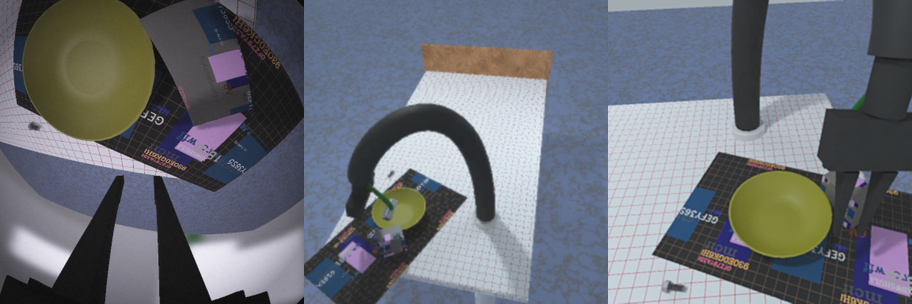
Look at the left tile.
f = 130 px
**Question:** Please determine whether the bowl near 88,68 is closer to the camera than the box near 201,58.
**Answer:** no

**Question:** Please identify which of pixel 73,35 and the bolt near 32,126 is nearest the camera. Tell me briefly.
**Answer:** pixel 73,35

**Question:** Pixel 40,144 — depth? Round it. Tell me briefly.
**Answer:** Maybe 27 cm.

